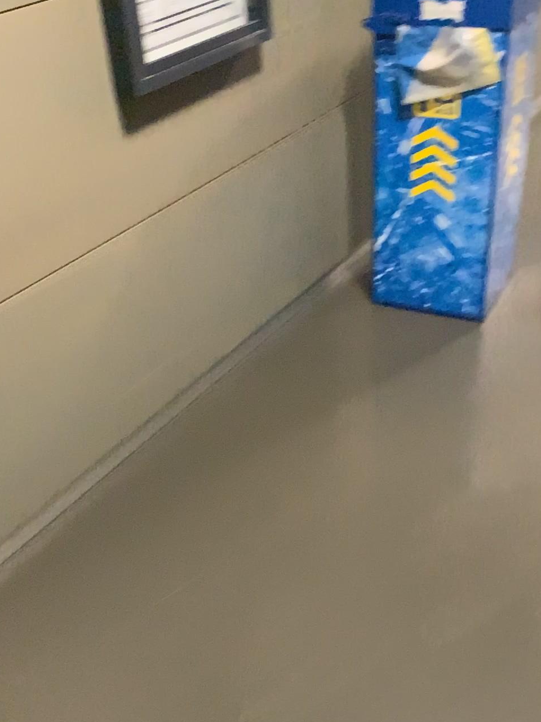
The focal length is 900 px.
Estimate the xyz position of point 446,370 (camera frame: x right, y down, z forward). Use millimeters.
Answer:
(500, 26, 2542)

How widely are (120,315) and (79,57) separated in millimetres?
590

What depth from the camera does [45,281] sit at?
6.23 ft

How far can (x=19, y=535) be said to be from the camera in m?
2.01

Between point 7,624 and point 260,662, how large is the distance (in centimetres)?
55

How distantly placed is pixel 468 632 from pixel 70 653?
79cm

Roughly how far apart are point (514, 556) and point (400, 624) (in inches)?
12.4

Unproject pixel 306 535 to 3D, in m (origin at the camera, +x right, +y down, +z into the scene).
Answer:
(0.08, 0.39, 2.01)

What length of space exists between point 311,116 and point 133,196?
828mm

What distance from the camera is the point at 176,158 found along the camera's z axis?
7.15ft

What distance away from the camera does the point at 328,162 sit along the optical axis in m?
2.86

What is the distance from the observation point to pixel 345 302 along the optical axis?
2.93m

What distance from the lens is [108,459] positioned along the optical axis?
2239 millimetres

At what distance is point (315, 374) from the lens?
2.57 metres

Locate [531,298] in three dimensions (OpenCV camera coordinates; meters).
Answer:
(0.83, -0.20, 2.86)

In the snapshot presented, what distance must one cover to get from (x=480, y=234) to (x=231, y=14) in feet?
3.13

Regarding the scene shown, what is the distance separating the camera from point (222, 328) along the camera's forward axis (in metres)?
2.56

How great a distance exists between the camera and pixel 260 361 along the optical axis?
104 inches
